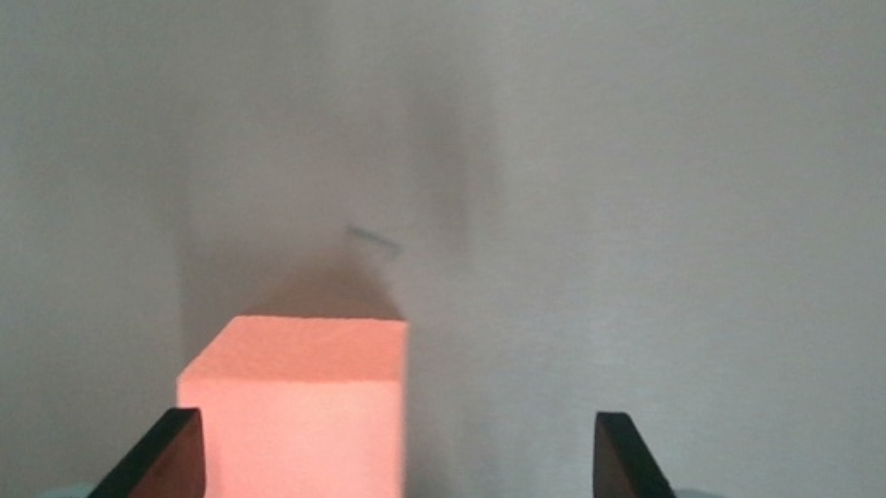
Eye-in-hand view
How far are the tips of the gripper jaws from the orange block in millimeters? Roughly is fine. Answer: approx. 30 millimetres
